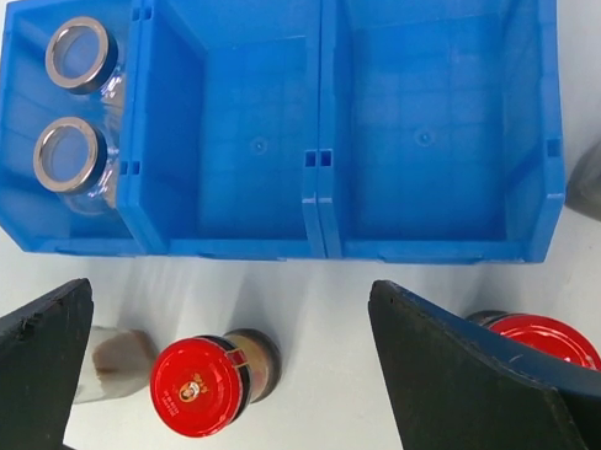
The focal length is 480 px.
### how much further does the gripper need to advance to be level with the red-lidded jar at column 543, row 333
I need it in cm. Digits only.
4.1

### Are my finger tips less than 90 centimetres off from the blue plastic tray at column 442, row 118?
yes

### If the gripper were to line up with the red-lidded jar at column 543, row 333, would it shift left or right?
right

